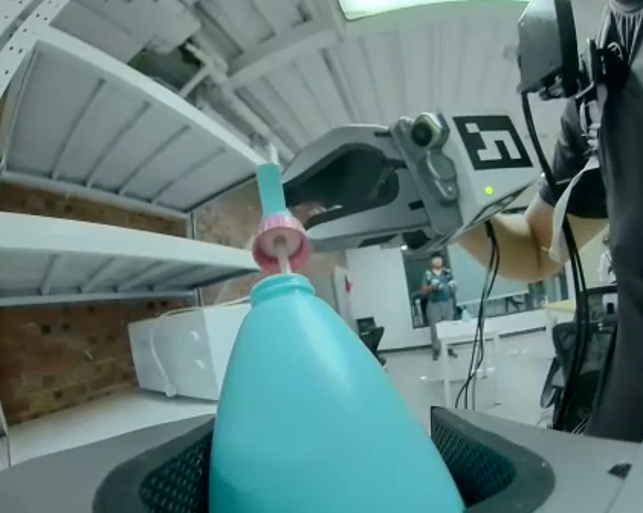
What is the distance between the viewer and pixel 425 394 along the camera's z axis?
2202 mm

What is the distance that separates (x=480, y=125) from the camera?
14.7cm

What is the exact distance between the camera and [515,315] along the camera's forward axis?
11.532 ft

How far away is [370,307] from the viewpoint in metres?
4.565

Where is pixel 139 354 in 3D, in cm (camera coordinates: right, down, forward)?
(-65.0, 32.1, 65.1)

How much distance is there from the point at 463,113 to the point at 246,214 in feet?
6.415

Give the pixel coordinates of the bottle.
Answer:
(330, 506)

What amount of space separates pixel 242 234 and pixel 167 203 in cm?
75.2

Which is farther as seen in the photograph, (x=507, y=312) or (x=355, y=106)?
(x=507, y=312)

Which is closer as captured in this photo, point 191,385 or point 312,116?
point 191,385

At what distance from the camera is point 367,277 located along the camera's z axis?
4.719 meters

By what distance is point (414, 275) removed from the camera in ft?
14.113

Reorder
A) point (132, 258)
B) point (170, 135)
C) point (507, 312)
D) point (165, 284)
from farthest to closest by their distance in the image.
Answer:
point (507, 312), point (165, 284), point (170, 135), point (132, 258)

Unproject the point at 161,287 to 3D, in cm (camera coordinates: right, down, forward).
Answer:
(-76.1, 12.4, 97.3)

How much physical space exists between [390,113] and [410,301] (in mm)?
3340

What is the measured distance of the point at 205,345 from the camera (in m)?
0.528

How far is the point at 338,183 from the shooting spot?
207 mm

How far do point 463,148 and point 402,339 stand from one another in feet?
15.211
